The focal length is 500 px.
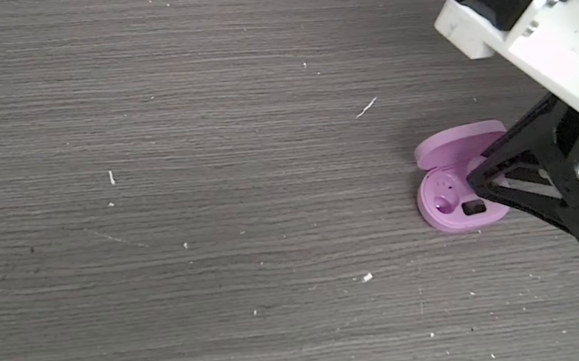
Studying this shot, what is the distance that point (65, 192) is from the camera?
328mm

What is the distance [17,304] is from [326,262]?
189 millimetres

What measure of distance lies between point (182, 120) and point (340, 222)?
130 millimetres

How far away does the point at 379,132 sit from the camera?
36.8cm

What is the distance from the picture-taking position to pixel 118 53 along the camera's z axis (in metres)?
0.375

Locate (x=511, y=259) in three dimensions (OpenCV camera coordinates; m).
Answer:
(0.142, 0.046, 0.341)

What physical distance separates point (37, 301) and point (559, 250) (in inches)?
13.03

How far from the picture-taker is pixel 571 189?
226mm

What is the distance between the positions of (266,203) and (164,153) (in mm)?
78

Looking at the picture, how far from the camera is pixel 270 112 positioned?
0.366m

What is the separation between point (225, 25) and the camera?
0.394 meters

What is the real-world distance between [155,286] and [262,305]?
67 mm

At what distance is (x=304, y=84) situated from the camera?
1.240ft

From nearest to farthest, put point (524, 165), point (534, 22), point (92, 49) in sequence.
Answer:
point (534, 22) < point (524, 165) < point (92, 49)

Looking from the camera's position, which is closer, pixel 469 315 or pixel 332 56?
pixel 469 315

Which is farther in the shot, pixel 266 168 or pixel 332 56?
pixel 332 56

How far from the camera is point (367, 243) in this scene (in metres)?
0.335

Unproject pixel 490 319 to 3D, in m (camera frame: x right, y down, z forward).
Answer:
(0.121, 0.077, 0.324)

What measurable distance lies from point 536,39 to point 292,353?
0.202m

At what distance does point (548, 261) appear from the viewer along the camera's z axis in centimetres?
34.3

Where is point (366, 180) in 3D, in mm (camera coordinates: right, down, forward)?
(52, -2, 353)

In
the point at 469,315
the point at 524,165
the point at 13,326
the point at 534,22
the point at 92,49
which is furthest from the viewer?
the point at 92,49

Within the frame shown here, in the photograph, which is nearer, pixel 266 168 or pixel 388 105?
pixel 266 168
